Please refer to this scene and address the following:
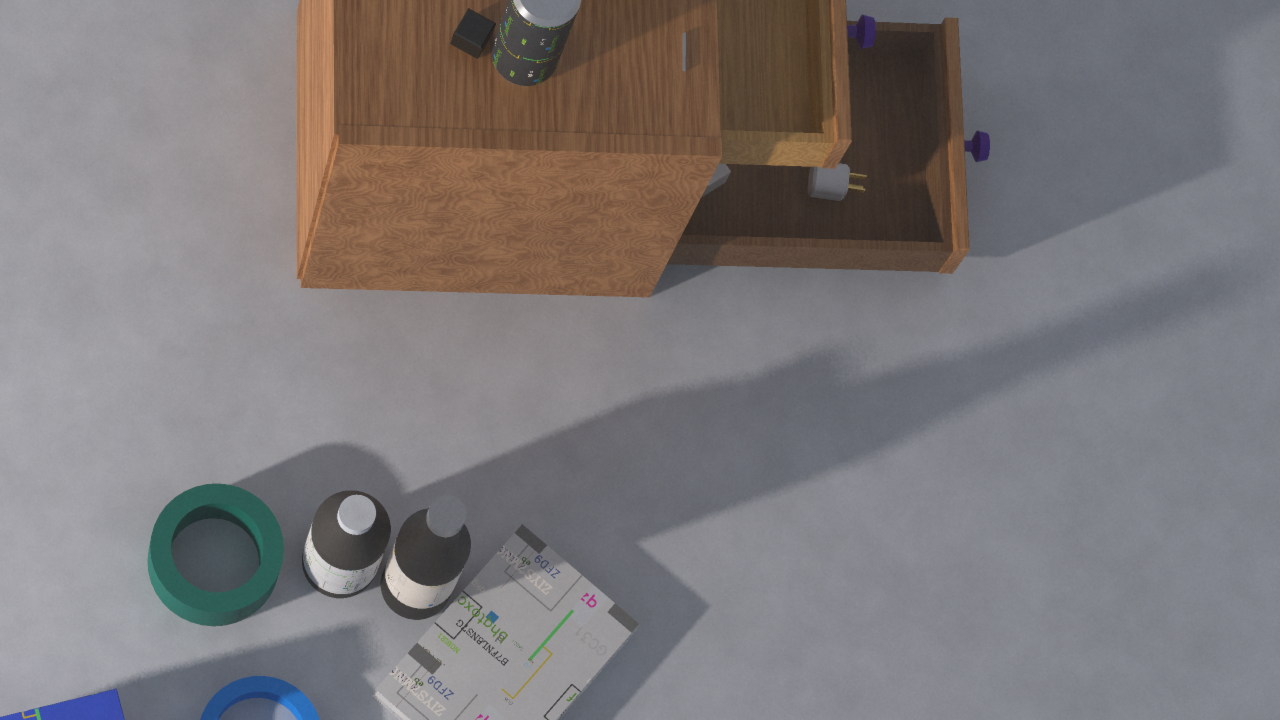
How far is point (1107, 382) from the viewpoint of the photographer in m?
3.704

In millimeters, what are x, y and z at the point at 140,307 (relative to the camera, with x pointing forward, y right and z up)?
(3585, -424, 45)

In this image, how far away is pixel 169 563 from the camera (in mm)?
3473

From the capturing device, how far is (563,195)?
11.160ft

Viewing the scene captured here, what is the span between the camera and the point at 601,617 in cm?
354.1

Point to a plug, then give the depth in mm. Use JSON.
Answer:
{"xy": [832, 182], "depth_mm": 3667}

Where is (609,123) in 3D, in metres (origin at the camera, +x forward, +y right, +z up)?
(3.316, -0.024, 0.186)

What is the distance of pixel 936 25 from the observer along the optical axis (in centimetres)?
370.1

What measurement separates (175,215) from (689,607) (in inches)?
21.77

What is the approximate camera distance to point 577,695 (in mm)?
3519

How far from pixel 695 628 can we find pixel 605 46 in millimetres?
539

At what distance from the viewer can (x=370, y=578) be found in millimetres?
3512

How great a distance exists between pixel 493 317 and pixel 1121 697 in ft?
2.067

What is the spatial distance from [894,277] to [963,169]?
120 mm

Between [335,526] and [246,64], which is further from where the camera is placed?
[246,64]

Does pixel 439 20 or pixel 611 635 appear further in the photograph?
pixel 611 635

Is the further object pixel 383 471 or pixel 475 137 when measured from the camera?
pixel 383 471

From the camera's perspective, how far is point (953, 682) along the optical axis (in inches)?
141.73
